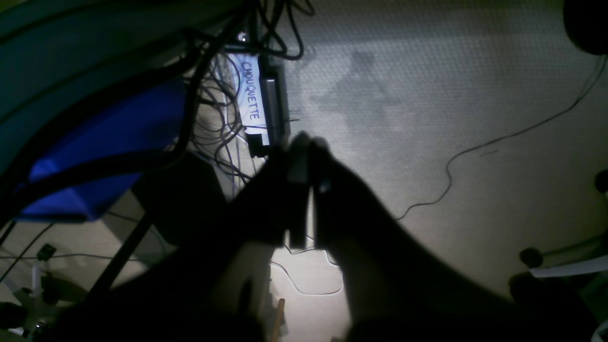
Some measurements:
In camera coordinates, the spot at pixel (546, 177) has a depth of 0.703 m.
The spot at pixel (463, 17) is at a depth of 0.511 m.
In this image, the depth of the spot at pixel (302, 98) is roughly 0.612 m.
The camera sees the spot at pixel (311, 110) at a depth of 0.627 m.
